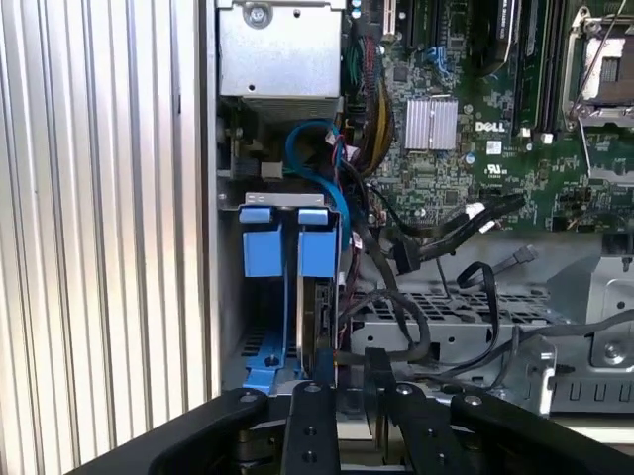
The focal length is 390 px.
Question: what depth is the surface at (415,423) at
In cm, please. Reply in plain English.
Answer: The estimated depth of the surface at (415,423) from the camera is 9.3 cm.

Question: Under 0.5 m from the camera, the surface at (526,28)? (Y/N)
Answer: Y

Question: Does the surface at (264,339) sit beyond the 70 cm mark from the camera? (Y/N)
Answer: N

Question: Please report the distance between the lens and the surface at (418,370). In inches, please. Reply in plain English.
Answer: The distance from the camera to the surface at (418,370) is 11.2 in.

